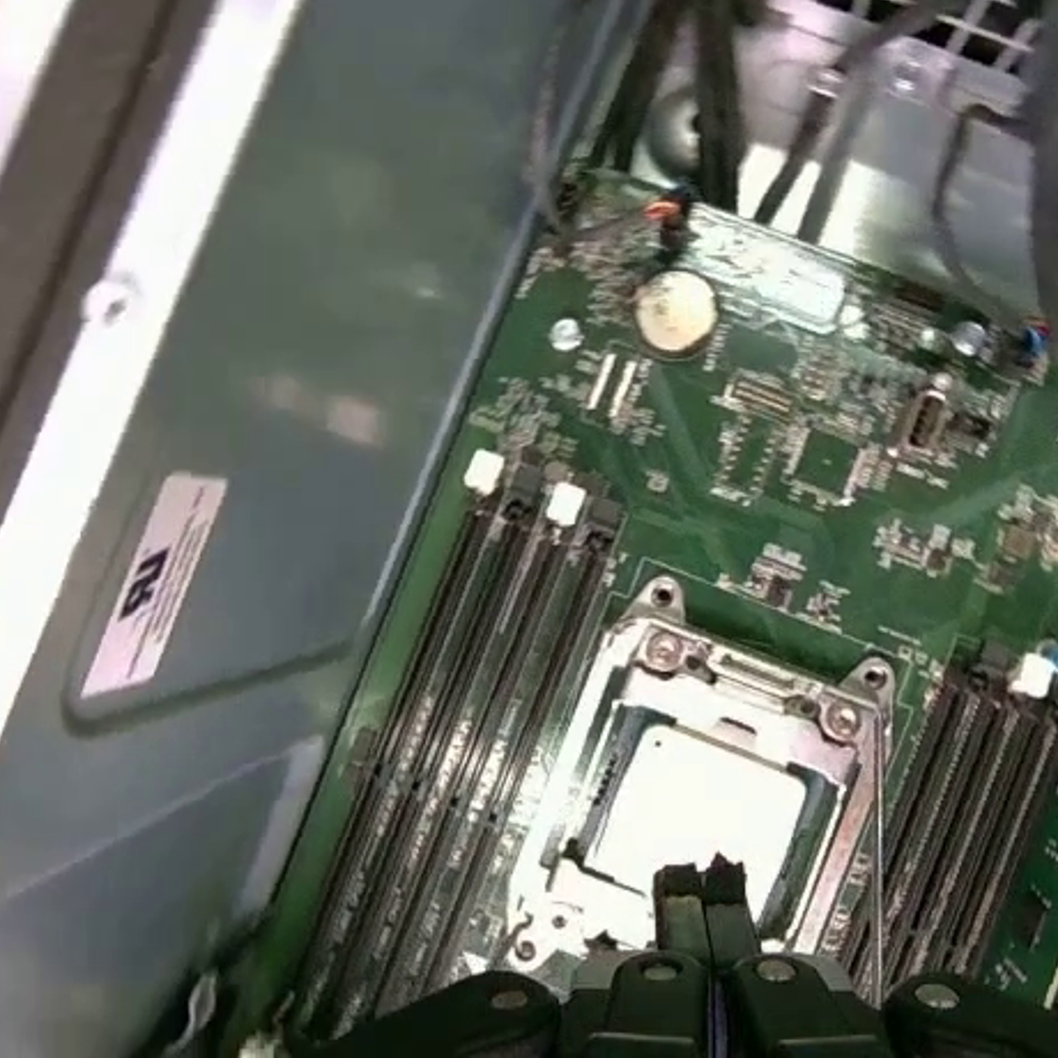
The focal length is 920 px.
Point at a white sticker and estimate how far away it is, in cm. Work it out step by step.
Position in the image: (150, 603)
Endpoints: (114, 691), (198, 477)
Apparent size = √((198 − 114)² + (691 − 477)²) = 230 px
True size ≈ 3.1 cm
Depth = focal length × true size / apparent size = 920 × 3.1 / 230 = 12.4 cm
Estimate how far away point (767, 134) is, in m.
0.248
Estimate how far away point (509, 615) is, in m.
0.224
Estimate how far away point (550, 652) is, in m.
0.224
